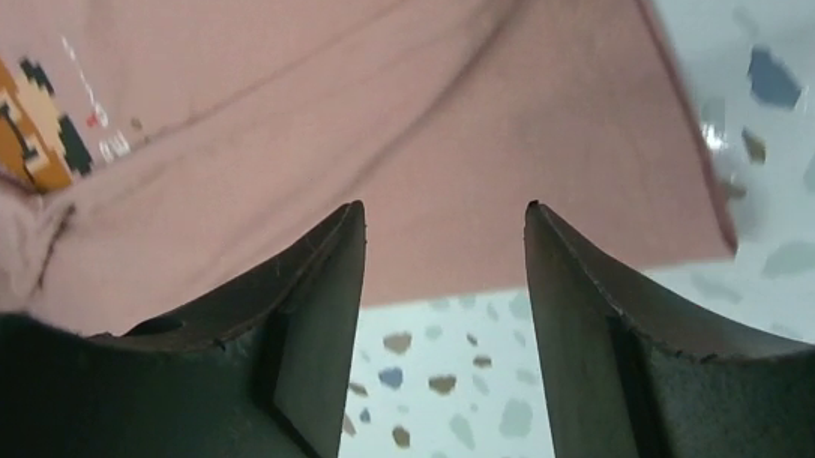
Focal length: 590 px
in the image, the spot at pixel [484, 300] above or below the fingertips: below
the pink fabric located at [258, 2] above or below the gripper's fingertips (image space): above
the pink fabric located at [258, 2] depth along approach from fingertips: 14 cm
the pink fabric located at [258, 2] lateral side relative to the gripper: left
